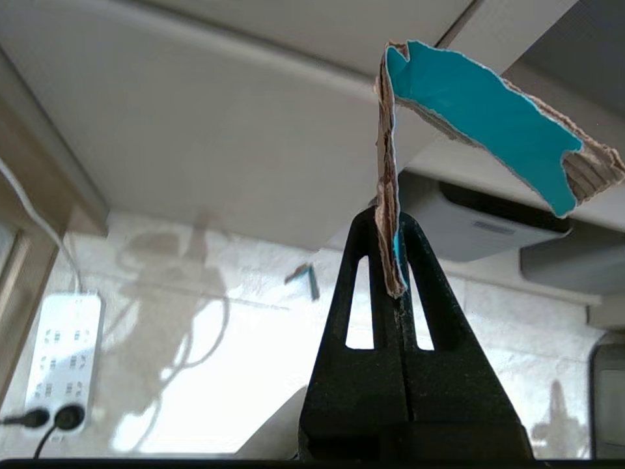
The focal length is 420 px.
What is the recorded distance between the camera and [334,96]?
385mm

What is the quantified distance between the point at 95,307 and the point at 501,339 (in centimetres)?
86.1

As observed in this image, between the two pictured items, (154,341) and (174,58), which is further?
(154,341)

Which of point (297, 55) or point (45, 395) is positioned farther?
point (45, 395)

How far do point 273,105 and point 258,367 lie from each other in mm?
581

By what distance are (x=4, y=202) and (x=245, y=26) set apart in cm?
44.6

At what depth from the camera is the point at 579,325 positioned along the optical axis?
1.02 metres

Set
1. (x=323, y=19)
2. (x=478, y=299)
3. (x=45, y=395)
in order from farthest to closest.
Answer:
(x=478, y=299) → (x=45, y=395) → (x=323, y=19)

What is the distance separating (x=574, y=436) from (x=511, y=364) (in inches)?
8.92

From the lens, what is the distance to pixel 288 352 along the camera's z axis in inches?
33.92

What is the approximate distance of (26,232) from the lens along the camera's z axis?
2.298 feet

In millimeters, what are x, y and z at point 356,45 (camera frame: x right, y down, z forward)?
(34, -146, 329)

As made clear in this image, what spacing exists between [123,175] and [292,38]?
39.0 cm

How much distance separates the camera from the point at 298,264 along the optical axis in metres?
0.91

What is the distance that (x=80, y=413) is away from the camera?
28.94 inches

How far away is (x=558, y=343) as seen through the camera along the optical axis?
39.32 inches

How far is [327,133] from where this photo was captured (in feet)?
1.44

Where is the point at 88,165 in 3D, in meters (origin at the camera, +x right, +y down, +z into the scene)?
(-0.301, -0.094, 0.603)

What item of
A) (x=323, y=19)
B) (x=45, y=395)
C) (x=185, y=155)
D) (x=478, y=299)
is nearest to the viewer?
(x=323, y=19)

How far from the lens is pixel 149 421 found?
0.78 meters

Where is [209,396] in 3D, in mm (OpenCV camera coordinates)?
(-191, 303, 812)

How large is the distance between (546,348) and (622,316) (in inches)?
7.42

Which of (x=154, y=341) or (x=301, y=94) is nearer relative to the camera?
(x=301, y=94)
